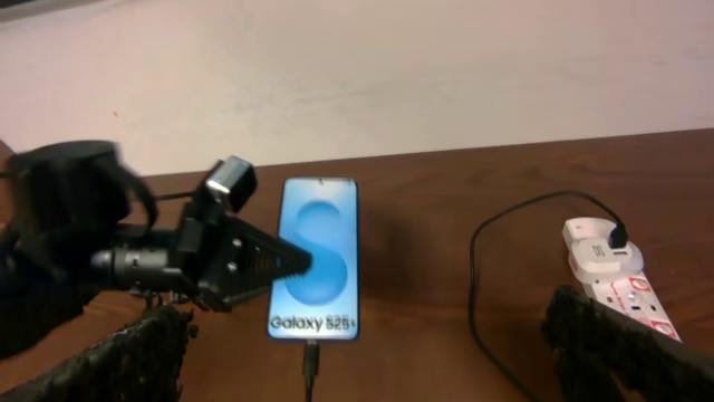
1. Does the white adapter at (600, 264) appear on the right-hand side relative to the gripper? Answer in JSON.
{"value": true}
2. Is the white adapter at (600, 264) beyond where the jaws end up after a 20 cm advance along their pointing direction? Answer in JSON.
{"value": true}
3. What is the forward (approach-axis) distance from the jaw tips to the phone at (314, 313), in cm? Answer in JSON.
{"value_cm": 15.6}
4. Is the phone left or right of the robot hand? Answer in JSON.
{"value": "left"}
